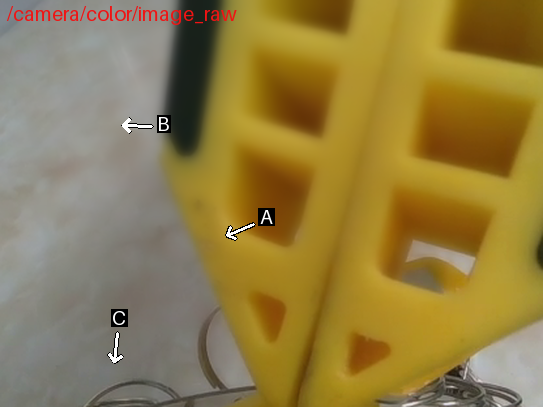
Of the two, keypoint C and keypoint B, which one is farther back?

keypoint B

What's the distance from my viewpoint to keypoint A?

6.2 cm

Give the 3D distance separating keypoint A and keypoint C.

29.2 cm

